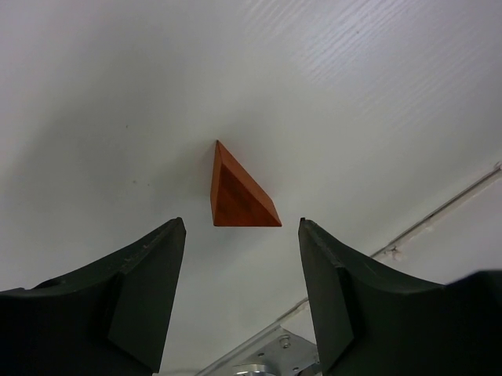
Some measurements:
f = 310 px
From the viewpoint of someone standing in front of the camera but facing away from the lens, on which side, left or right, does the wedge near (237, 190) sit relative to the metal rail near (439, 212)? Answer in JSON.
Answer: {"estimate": "left"}
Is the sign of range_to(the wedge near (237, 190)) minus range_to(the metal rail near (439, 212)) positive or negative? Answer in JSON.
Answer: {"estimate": "negative"}
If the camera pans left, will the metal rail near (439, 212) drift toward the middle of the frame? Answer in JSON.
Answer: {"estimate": "no"}
